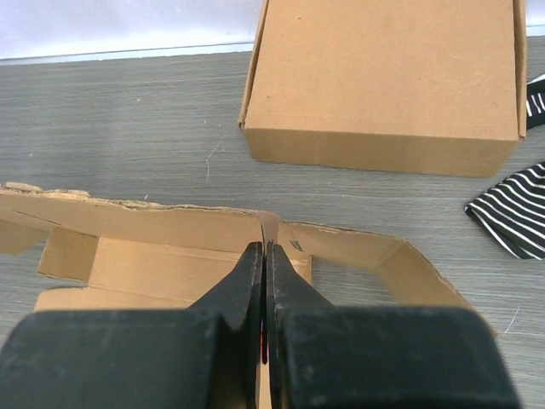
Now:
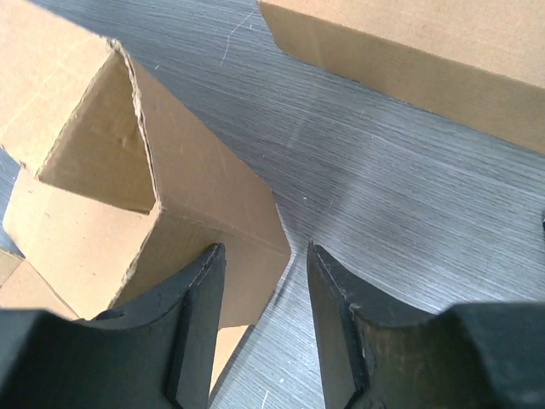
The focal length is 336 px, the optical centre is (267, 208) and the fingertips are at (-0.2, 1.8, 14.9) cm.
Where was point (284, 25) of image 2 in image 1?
[264, 141]
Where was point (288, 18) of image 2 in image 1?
[268, 135]
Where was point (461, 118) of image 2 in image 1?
[393, 167]
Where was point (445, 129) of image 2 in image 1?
[386, 177]
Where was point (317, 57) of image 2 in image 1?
[287, 156]
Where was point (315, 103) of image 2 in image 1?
[293, 187]
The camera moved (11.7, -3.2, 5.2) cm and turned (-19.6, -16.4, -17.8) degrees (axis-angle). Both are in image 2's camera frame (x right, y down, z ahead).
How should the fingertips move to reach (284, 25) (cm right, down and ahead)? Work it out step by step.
In image 1: (264, 141)
Lens distortion: small
Without the rotation = (264, 141) rotated by (19.6, 16.4, 17.8) degrees = (415, 21)
Parallax in x = 415 - 284 = 131 px
Pixels from centre = 415 - 267 = 148 px
Depth = (focal length * move right - pixels from centre * move ahead) / parallax = (336 * 11.7 - 148 * 5.2) / 131 = (3931.2 - 769.6) / 131 = 3161.6 / 131 = 24.1 cm
Right of the camera = (x - centre x) * depth / focal length = (284 - 267) * 24.1 / 336 = 1.2 cm
Down from the camera = (y - centre y) * depth / focal length = (25 - 208) * 24.1 / 336 = -13.1 cm
From the fingertips = (right, down, depth) - fingertips = (1.2, -13.1, 24.1) - (-0.2, 1.8, 14.9) = (1.4, -14.9, 9.2) cm
Between the fingers? no
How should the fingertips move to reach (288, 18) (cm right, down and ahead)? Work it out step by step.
In image 1: (268, 135)
Lens distortion: small
Without the rotation = (268, 135) rotated by (19.6, 16.4, 17.8) degrees = (423, 14)
Parallax in x = 423 - 288 = 135 px
Pixels from centre = 423 - 267 = 156 px
Depth = (focal length * move right - pixels from centre * move ahead) / parallax = (336 * 11.7 - 156 * 5.2) / 135 = (3931.2 - 811.2) / 135 = 3120 / 135 = 23.1 cm
Right of the camera = (x - centre x) * depth / focal length = (288 - 267) * 23.1 / 336 = 1.4 cm
Down from the camera = (y - centre y) * depth / focal length = (18 - 208) * 23.1 / 336 = -13.1 cm
From the fingertips = (right, down, depth) - fingertips = (1.4, -13.1, 23.1) - (-0.2, 1.8, 14.9) = (1.6, -14.9, 8.2) cm
Between the fingers? no
